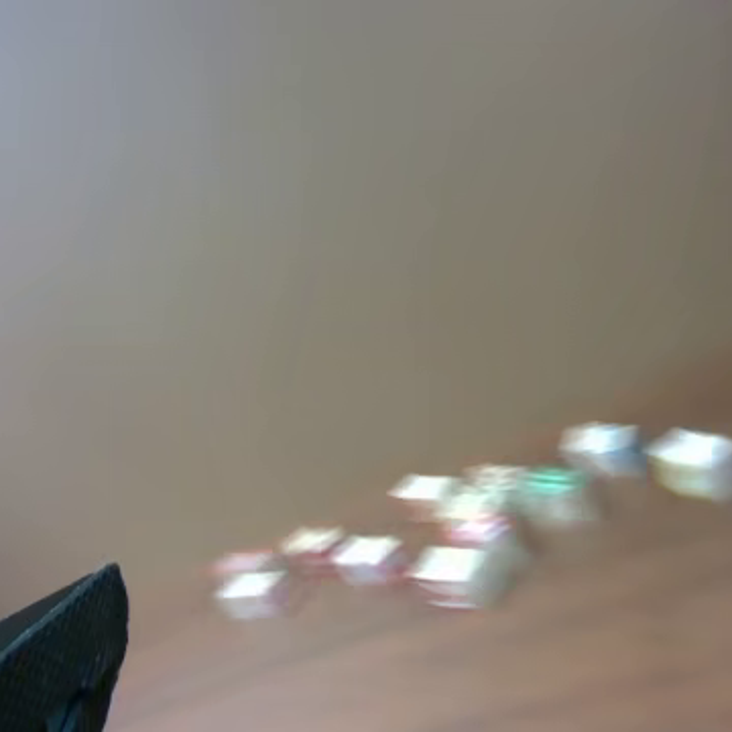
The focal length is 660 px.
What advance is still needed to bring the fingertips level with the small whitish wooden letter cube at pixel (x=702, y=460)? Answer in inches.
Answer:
Counting only the direction the gripper points, the small whitish wooden letter cube at pixel (x=702, y=460) is ahead of the jaw tips by 11.4 in.
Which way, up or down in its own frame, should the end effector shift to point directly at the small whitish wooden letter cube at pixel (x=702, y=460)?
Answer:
In the end effector's frame, pointing straight at the small whitish wooden letter cube at pixel (x=702, y=460) requires the gripper to move down.
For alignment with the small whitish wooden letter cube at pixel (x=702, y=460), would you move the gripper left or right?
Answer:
Horizontally, the small whitish wooden letter cube at pixel (x=702, y=460) is offset from the gripper to the right.
